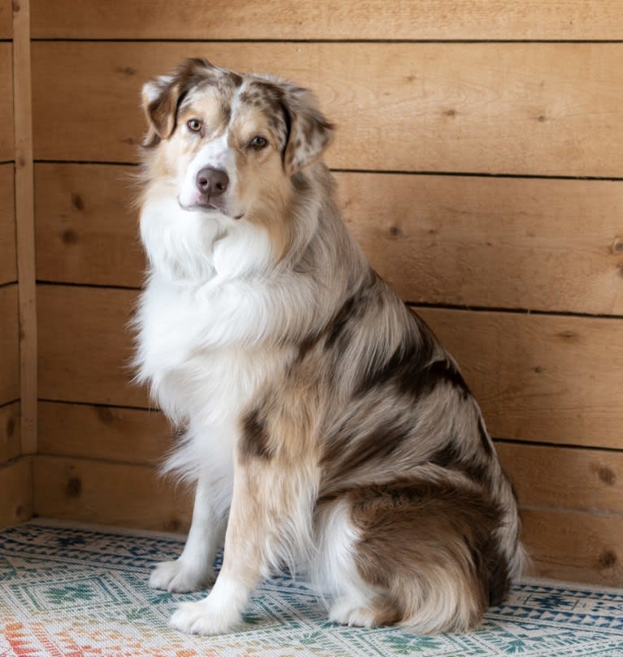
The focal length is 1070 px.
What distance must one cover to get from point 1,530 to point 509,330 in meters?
1.51

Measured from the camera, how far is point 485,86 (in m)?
2.63

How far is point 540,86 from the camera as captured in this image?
2.59 metres

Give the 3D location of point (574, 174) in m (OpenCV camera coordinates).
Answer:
(0.64, -0.37, 2.61)

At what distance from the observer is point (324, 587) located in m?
2.48

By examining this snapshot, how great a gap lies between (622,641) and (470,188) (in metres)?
1.13

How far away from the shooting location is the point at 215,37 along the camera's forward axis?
279 cm

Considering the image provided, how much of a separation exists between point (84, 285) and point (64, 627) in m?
1.02

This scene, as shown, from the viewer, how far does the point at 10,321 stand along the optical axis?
9.81 ft

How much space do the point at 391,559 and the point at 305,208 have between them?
79 cm

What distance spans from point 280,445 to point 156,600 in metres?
0.55

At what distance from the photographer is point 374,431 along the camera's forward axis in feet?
7.89

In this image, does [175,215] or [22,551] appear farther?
[22,551]

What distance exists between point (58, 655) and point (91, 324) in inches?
42.0

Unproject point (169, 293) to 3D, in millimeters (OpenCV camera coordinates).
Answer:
(-317, -78, 2396)

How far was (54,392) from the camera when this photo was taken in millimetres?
3100

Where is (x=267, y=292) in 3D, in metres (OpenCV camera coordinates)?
(-0.09, -0.08, 2.30)

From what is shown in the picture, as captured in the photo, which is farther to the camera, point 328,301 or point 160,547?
point 160,547

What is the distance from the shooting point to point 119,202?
2932 mm

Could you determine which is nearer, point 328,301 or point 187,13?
point 328,301

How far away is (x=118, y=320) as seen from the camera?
3000 millimetres
